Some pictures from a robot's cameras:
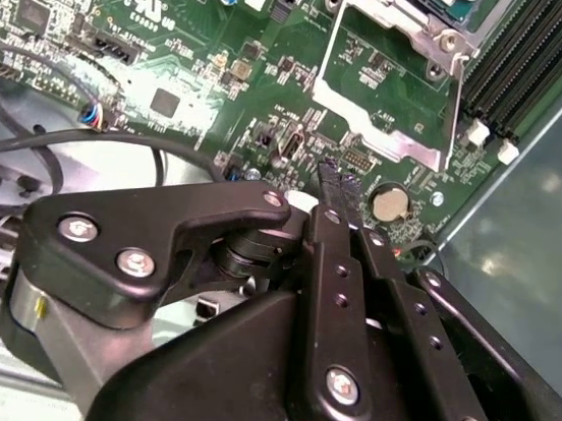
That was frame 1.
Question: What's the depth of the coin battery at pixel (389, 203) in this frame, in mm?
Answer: 212

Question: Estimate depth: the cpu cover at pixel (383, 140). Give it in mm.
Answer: 140

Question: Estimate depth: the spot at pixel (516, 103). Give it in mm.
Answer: 193

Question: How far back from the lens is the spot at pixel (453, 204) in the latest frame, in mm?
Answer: 222

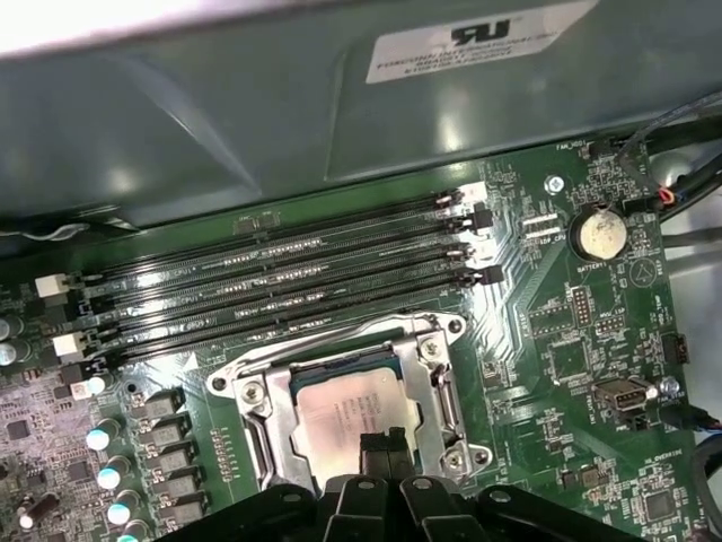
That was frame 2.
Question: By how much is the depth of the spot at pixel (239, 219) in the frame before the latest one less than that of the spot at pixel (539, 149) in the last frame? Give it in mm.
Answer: 75

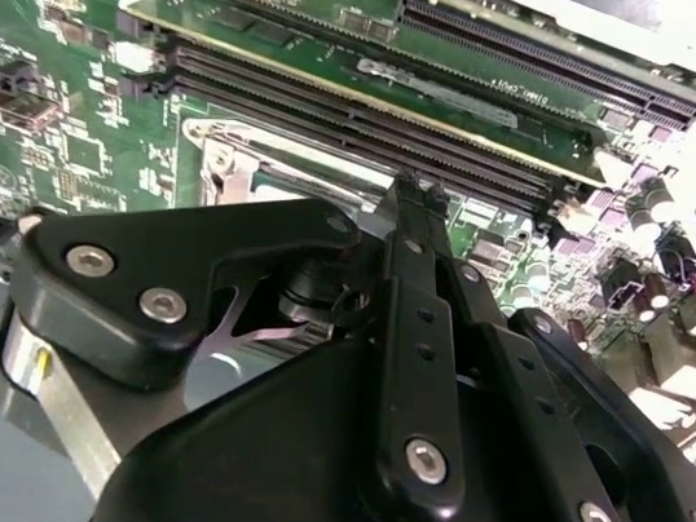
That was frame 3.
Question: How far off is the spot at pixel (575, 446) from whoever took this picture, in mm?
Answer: 76

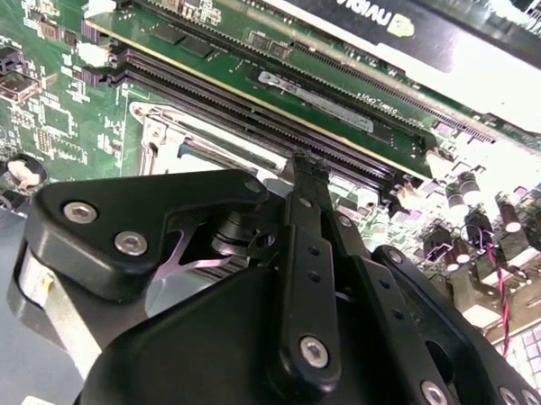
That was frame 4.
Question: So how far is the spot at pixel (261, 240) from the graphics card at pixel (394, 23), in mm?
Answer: 66

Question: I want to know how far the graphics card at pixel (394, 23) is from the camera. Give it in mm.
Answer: 67

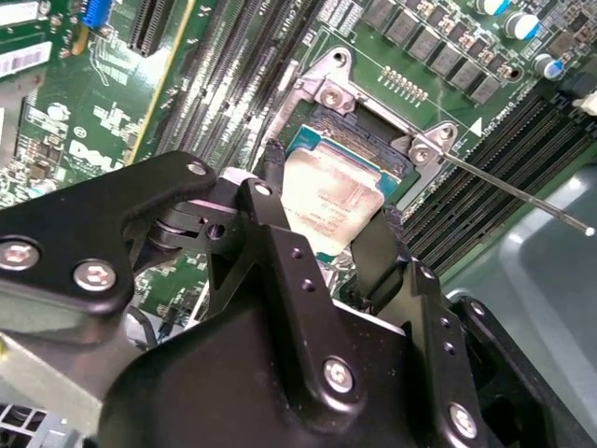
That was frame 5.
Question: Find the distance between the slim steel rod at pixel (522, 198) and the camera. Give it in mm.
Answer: 117

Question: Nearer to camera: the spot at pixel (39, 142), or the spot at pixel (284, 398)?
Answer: spot at pixel (284, 398)

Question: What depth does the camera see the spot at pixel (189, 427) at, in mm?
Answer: 50

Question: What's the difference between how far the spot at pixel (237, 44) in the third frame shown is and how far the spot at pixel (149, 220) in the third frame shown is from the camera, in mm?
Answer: 45

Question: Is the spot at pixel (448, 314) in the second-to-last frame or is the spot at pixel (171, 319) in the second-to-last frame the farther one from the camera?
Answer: spot at pixel (448, 314) in the second-to-last frame

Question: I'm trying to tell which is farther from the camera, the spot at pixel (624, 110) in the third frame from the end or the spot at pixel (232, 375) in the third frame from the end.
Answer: spot at pixel (232, 375) in the third frame from the end

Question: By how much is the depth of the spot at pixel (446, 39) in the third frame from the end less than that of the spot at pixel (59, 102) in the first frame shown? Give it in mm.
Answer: 45

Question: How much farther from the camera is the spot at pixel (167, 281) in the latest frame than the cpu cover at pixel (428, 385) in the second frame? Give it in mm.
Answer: 47

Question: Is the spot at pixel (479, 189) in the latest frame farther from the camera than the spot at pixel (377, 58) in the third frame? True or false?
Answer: True

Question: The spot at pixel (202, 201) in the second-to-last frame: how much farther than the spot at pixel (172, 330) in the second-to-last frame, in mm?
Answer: 33

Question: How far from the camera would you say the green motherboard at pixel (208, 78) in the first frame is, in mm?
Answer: 181

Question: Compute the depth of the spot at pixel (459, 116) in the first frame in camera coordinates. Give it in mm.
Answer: 180

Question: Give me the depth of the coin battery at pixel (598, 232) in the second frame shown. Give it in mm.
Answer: 177

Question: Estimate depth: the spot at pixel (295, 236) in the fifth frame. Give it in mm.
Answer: 89

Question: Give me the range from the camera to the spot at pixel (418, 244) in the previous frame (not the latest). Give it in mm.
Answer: 194

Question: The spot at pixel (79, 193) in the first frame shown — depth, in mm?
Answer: 82

